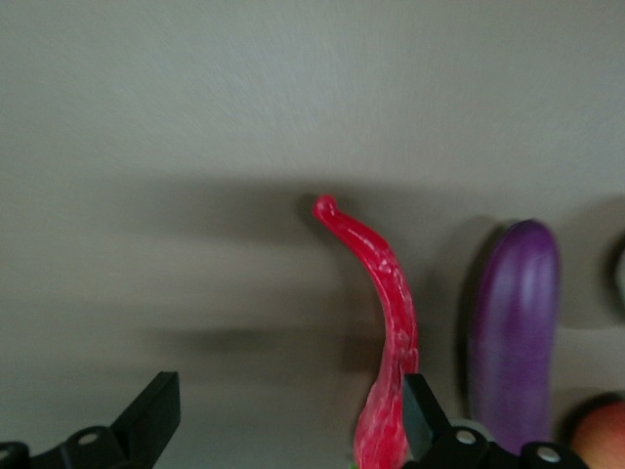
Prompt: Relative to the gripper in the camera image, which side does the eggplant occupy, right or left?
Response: Right

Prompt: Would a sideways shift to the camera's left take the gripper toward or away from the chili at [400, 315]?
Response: Away from

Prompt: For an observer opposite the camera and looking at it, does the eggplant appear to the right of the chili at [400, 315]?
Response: No

